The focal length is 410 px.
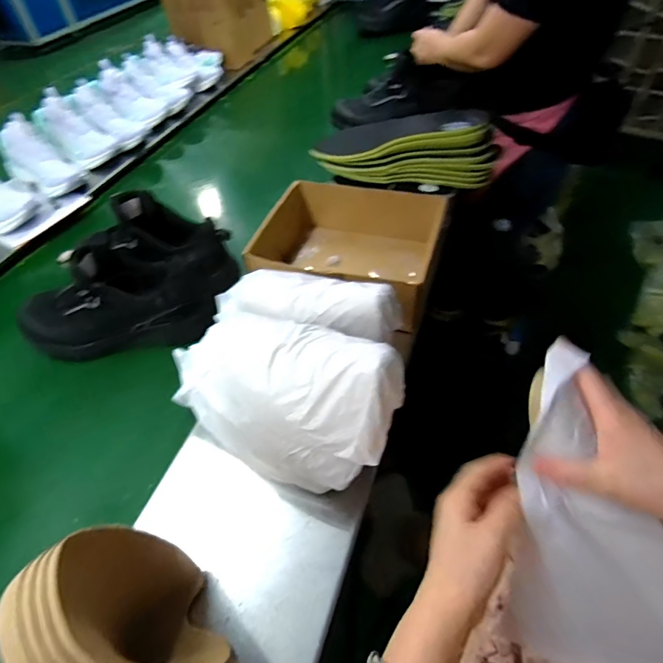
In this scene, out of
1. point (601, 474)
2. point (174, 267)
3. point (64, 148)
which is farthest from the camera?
point (64, 148)

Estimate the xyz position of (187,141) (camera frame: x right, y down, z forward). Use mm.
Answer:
(-389, -512, 1065)

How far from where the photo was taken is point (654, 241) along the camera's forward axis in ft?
5.003

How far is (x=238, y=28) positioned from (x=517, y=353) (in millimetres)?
1241

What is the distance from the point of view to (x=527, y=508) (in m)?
0.356

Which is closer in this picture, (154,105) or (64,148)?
(64,148)

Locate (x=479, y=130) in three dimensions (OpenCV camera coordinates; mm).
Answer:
(228, -314, 638)

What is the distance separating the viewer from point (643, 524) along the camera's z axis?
1.102 feet

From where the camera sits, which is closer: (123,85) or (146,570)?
(146,570)

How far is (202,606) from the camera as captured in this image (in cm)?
41.3

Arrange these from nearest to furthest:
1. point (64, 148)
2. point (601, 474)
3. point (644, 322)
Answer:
point (601, 474), point (64, 148), point (644, 322)

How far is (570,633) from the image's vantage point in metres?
0.360

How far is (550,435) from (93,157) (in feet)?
3.468

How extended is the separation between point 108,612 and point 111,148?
0.954 metres

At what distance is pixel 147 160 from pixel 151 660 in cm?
101.8

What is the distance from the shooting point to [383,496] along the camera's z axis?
981 mm

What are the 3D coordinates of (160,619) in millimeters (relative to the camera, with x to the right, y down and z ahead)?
(-157, 261, 380)

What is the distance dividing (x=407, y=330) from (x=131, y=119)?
2.944ft

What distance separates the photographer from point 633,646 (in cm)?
34.1

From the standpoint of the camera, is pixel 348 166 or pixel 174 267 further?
pixel 348 166

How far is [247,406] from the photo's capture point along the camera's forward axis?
402 mm

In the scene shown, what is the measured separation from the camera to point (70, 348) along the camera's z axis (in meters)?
0.637

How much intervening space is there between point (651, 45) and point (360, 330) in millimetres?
1920
